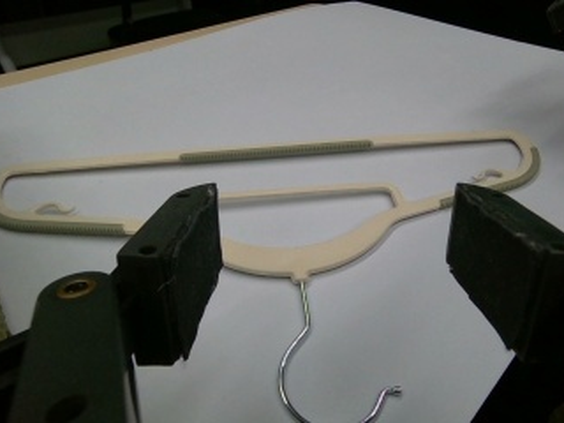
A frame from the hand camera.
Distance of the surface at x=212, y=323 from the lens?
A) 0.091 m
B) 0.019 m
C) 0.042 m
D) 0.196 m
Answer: D)
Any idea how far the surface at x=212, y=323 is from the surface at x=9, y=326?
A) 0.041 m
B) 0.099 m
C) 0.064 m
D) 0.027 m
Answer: B)
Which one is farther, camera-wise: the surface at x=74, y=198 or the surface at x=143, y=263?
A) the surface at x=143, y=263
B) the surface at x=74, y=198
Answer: B)
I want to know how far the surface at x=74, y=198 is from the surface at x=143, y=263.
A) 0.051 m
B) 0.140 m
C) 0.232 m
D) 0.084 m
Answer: C)
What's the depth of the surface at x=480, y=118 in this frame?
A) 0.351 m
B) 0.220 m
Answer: A)
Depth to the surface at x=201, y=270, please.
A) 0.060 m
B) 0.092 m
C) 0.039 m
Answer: B)
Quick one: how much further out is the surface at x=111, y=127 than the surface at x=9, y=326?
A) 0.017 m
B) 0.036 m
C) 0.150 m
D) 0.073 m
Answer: C)
